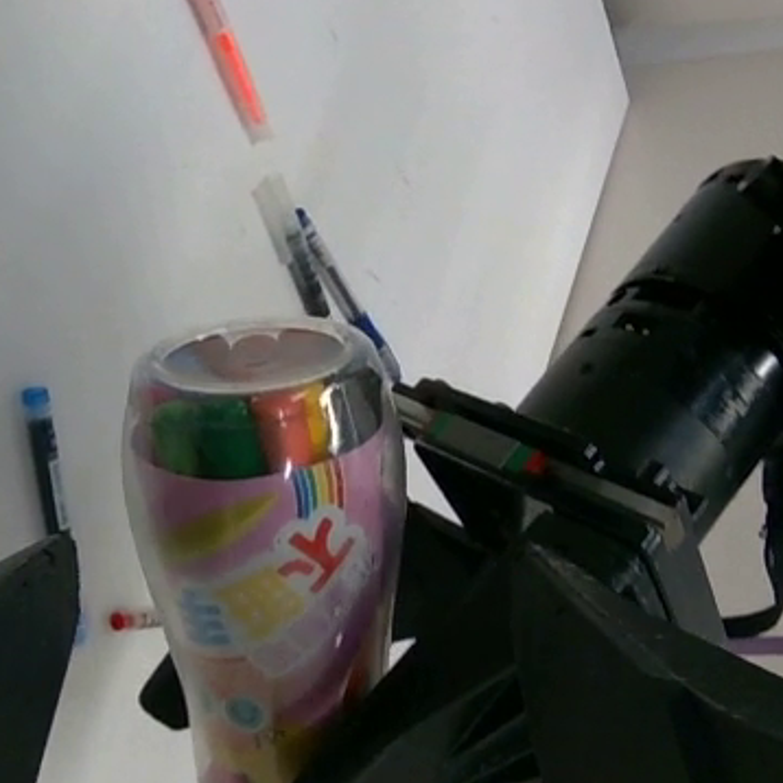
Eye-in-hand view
How far back from the lens is the short pink cylinder at 263,587?
1. 7 centimeters
2. 26 centimeters
3. 14 centimeters
3.
